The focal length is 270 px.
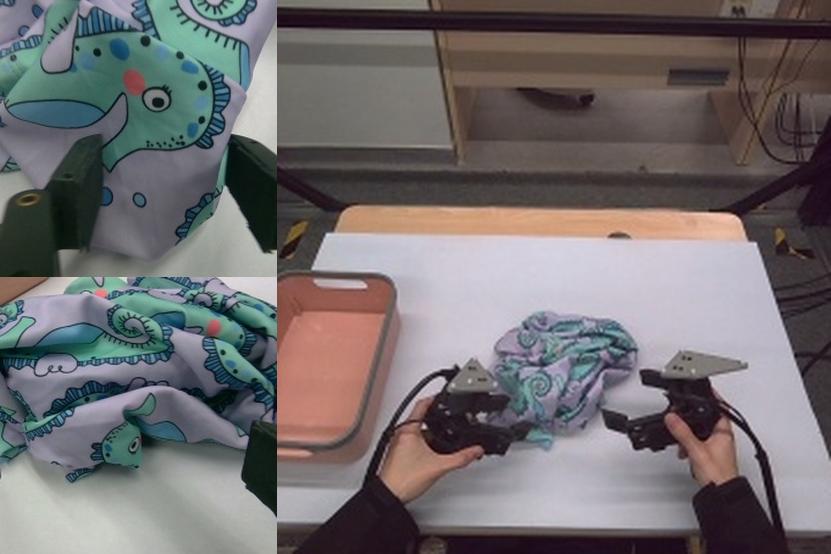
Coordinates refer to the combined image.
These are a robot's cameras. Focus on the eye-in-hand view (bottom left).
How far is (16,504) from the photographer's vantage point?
157 mm

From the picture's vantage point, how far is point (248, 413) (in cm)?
15.3

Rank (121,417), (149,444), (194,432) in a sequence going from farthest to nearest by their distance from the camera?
(149,444) → (194,432) → (121,417)

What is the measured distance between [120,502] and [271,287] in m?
0.250

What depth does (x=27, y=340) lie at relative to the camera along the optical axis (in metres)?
0.131

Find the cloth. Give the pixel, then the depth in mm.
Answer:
(155,358), 139 mm

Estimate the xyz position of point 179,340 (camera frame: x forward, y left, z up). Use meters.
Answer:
(0.134, -0.020, 0.036)

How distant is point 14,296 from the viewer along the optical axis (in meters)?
0.344

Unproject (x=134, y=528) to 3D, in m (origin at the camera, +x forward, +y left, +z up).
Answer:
(0.143, 0.002, -0.060)

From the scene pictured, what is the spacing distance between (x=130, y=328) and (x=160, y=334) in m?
0.017

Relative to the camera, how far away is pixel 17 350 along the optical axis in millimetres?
138

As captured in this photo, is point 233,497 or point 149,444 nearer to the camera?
point 233,497

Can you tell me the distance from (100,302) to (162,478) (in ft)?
0.343

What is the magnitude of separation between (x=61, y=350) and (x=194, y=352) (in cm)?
7.0

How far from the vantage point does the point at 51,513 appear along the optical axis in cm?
15.2

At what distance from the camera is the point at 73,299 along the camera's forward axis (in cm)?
13.6

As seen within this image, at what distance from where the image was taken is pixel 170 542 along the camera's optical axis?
13.8 cm

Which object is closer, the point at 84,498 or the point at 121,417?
the point at 121,417
